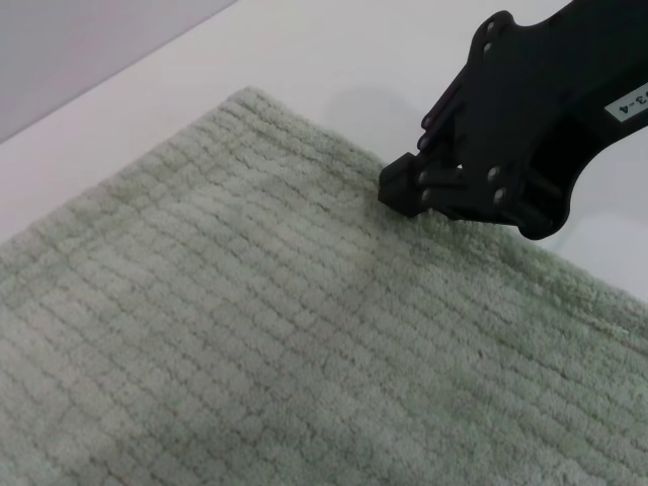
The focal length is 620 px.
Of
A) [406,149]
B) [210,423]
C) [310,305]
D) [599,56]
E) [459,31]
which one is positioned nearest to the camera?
[599,56]

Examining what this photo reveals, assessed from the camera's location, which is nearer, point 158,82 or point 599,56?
point 599,56

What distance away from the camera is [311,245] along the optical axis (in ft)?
0.832

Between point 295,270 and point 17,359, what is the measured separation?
4.14 inches

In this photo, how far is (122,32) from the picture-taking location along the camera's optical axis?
12.68 inches

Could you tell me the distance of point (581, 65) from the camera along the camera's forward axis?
0.548 ft

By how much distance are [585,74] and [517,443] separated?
0.118 metres

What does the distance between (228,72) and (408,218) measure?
0.137 meters

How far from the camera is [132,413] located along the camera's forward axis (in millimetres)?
210

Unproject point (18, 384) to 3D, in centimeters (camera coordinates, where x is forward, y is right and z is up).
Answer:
(21.6, -10.3, -4.8)

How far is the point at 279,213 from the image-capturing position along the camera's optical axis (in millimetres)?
265

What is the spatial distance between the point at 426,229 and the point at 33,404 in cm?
16.2

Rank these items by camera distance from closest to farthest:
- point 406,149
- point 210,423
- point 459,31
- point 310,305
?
point 210,423 < point 310,305 < point 406,149 < point 459,31

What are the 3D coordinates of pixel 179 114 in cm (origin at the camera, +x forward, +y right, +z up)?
(31.0, -6.9, 6.6)

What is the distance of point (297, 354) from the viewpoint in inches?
8.82

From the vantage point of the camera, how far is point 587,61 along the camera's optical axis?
0.165 meters

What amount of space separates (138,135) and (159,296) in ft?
0.330

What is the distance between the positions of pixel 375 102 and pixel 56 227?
163 mm

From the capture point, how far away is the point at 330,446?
204 mm

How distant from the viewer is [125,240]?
10.01 inches

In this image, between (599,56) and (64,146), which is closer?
(599,56)

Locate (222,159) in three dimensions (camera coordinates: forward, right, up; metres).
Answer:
(0.283, -0.043, 0.040)

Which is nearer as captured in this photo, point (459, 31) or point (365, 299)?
point (365, 299)
